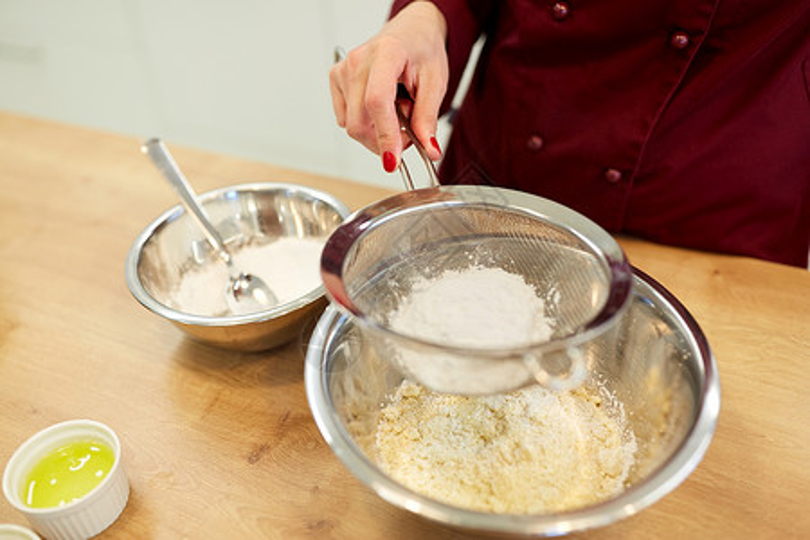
<question>Judging by depth only, is the metal spoon nearer to the viewer than the rim of large bowl near (528, 524)? (yes/no)</question>
<answer>No</answer>
<question>Say the depth of the metal sieve. Roughly is fine.</question>
<answer>In this image, the depth of the metal sieve is roughly 0.66 meters.</answer>
<question>Depth reading at the spot at (632, 69)? Roughly is fine.</question>
<answer>Measured from the camera, the spot at (632, 69) is 0.75 meters away.</answer>
<question>Is the gap between the camera and the small stainless steel bowl near (234, 229) smaller than 0.6 meters? (yes/no)</question>
<answer>No</answer>
<question>What's the 3D distance the spot at (216, 458) to the metal sieve near (470, 243)? Roughly is fine.</question>
<answer>As the crow flies, the spot at (216, 458) to the metal sieve near (470, 243) is 0.23 meters.</answer>
<question>Looking at this photo, what's the depth of the spot at (582, 31)? Roughly is fine.</question>
<answer>Along the camera's viewing axis, the spot at (582, 31) is 0.75 meters out.</answer>
<question>Could you estimate how far the spot at (573, 272) is from the camera? Roughly is fine.</question>
<answer>In camera coordinates, the spot at (573, 272) has a depth of 0.62 meters.</answer>
<question>Between the small stainless steel bowl near (234, 229) and the metal spoon near (240, 281), how far is it? Roughly is fine.</question>
<answer>Straight-line distance, the metal spoon near (240, 281) to the small stainless steel bowl near (234, 229): 0.08 meters.</answer>
